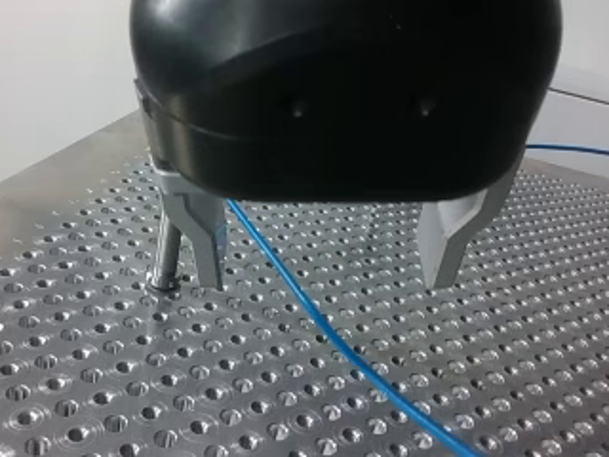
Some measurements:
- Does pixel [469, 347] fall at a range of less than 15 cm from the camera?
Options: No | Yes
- No
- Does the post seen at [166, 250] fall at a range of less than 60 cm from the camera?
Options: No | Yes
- Yes
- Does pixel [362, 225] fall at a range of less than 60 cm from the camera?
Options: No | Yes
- Yes
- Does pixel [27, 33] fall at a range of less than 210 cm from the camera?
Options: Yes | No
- Yes
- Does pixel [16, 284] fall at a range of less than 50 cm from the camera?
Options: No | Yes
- Yes
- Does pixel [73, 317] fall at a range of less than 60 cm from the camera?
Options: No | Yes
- Yes
